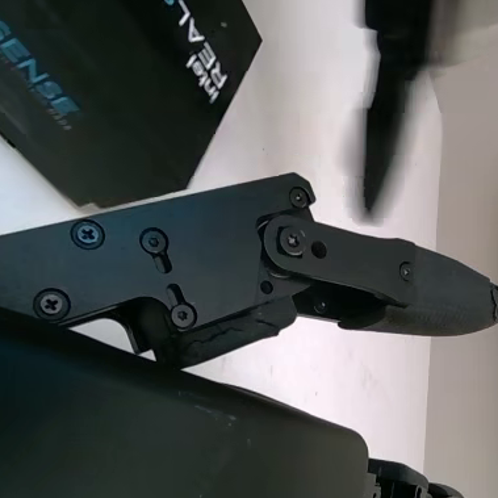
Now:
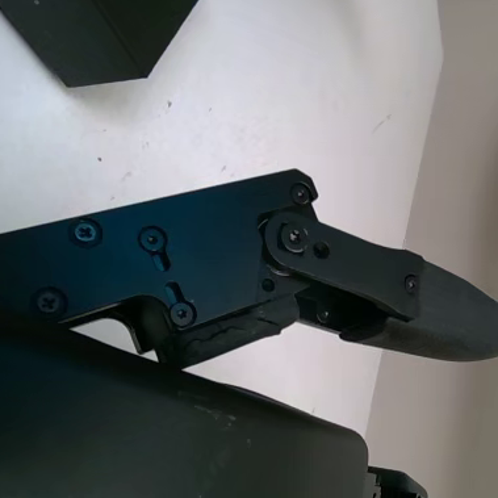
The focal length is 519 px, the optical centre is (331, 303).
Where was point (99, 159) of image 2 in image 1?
hidden
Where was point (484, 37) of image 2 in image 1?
[478, 99]
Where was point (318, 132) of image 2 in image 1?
[339, 212]
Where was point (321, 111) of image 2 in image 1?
[339, 191]
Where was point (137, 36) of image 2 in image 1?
[169, 150]
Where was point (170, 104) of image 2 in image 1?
hidden
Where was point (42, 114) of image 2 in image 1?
hidden
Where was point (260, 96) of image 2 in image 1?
hidden
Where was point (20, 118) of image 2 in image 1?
hidden
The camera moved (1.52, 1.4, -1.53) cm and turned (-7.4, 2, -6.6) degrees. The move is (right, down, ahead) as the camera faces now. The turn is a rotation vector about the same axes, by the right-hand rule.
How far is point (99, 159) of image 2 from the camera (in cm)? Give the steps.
Same point in image 1: hidden, so can't triangulate
Depth ≈ 22.9 cm
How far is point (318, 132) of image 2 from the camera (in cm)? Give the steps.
Same point in image 1: (339, 212)
Lens distortion: small
With the camera's turn undone = (339, 212) rotated by (7.4, -2, 6.6) degrees = (336, 142)
Parallax in x = 336 - 318 = 18 px
Pixels from centre = 336 - 331 = 5 px
Depth = (focal length · move right - pixels from centre · move ahead) / parallax = (519 · 1.52 - 5 · (-1.53)) / 18 = (788.88 - (-7.65)) / 18 = 796.53 / 18 = 44.3 cm
